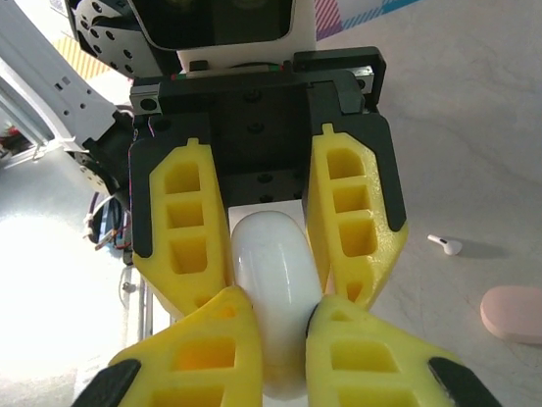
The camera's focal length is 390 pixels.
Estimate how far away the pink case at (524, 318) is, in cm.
30.5
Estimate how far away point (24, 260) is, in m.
0.562
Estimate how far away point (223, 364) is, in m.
0.072
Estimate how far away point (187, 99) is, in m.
0.134
